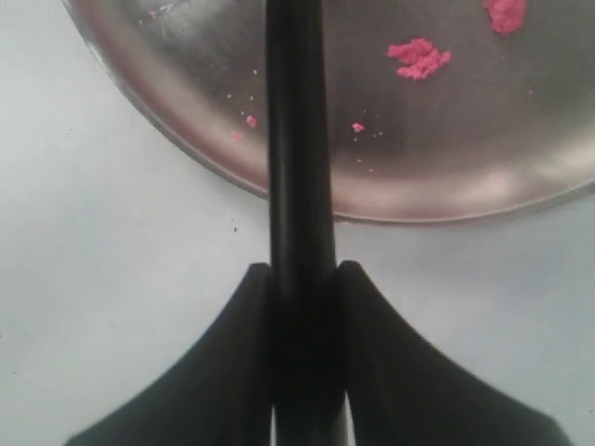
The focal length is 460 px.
### Estimate the camera's range to the surface at (x=576, y=321). Reply in plain English.
The camera is 18.3 centimeters from the surface at (x=576, y=321).

### Estimate the camera's range to the surface at (x=256, y=74). Reply in plain English.
The camera is 17.2 centimeters from the surface at (x=256, y=74).

### Estimate the camera's range to the surface at (x=67, y=17). Reply in plain English.
The camera is 20.0 centimeters from the surface at (x=67, y=17).

### Estimate the camera's range to the surface at (x=368, y=273). Reply in plain English.
The camera is 19.4 centimeters from the surface at (x=368, y=273).

### Estimate the camera's range to the surface at (x=120, y=230). Reply in plain English.
The camera is 21.0 centimeters from the surface at (x=120, y=230).

